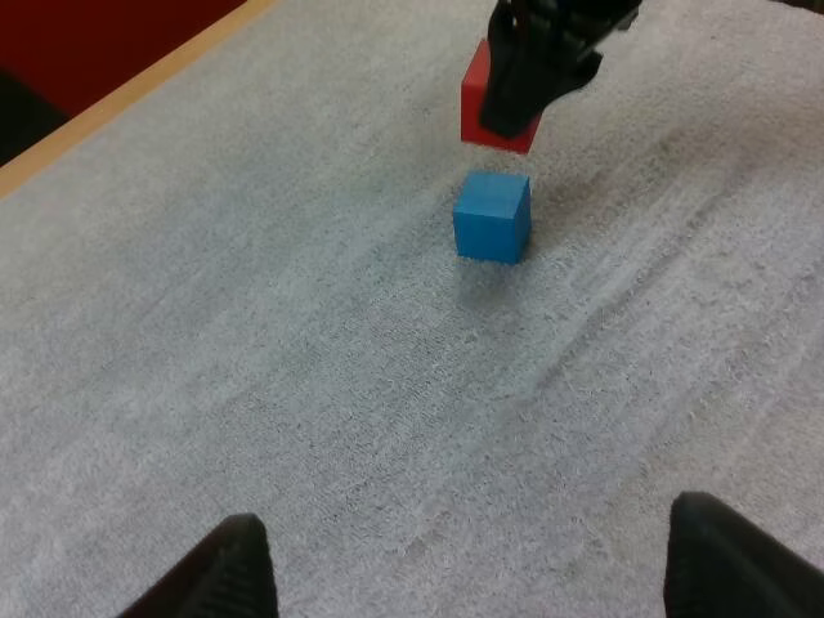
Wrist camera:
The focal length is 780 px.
Between the small blue cube located at column 491, row 218 and the small red cube located at column 478, row 92, what's closest to the camera? Return JSON.
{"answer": "small red cube"}
how wide would u say the small blue cube located at column 491, row 218 is
(Unit: cm) Return JSON.
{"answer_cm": 5.1}
